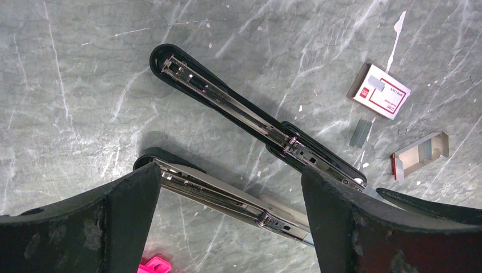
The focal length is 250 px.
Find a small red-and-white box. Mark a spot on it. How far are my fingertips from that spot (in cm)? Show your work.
Where the fingertips would meet: pixel (230, 166), depth ≈ 14.9 cm
Small red-and-white box: pixel (377, 90), depth ≈ 26.1 cm
Forward = object depth − fingertip depth = 26.1 − 14.9 = 11.2 cm
Right of the fingertips ≈ 15.3 cm
Down from the fingertips ≈ -6.8 cm
Total distance = √(forward² + right² + down²) = √(11.2² + 15.3² + (-6.8)²) = 20.1 cm
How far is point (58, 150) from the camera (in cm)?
20.5
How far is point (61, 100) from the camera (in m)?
0.19
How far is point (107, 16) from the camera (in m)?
0.18
